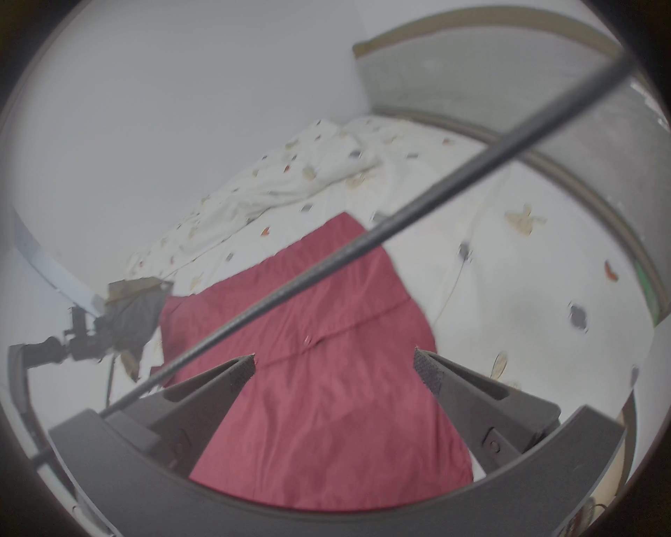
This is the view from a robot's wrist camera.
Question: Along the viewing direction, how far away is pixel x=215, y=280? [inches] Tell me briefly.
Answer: From the viewpoint of this photo, pixel x=215, y=280 is 18.8 in away.

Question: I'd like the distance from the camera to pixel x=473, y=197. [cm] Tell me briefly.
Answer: The depth of pixel x=473, y=197 is 29.2 cm.

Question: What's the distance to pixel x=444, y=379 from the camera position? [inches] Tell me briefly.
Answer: The z-distance from the camera to pixel x=444, y=379 is 2.5 in.

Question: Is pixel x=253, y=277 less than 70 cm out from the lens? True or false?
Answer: true

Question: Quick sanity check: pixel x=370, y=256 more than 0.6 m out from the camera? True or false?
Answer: false

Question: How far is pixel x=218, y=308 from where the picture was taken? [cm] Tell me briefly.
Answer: In this image, the depth of pixel x=218, y=308 is roughly 37.2 cm.

